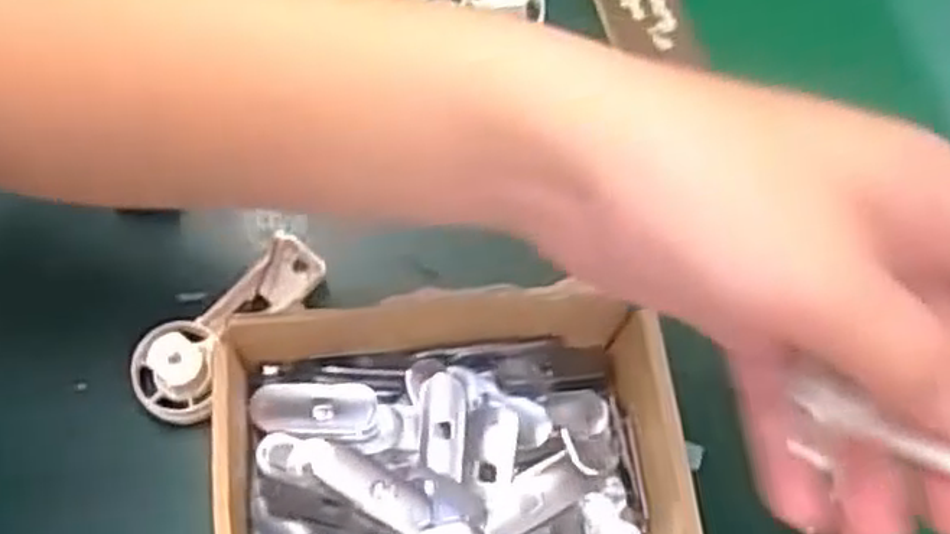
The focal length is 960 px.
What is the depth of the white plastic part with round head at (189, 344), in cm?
40.6
